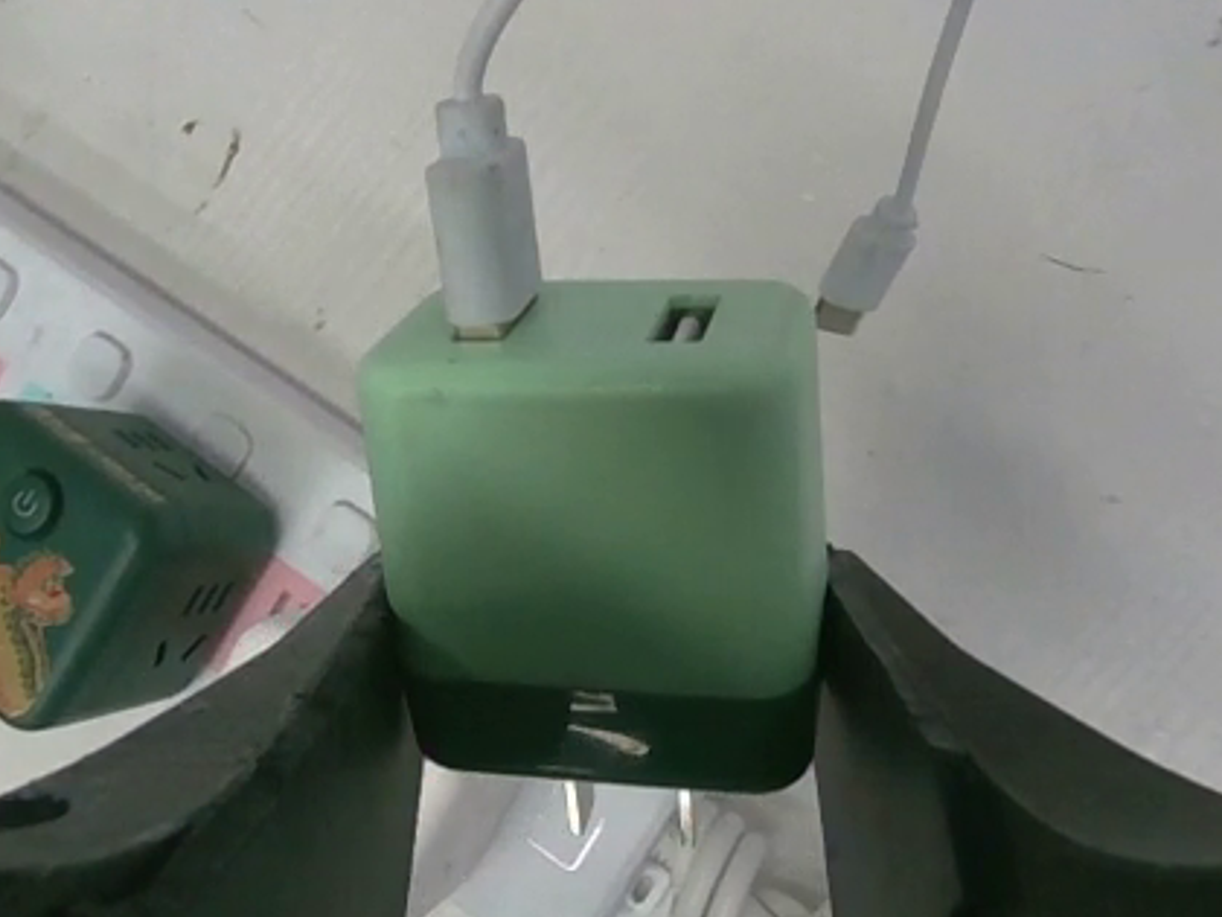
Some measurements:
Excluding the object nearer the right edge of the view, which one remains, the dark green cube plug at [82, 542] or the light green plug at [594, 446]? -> The dark green cube plug
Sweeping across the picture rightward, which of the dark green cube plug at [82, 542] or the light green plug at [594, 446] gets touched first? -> The dark green cube plug
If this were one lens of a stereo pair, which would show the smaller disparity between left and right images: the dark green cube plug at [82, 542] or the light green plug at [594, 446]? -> The dark green cube plug
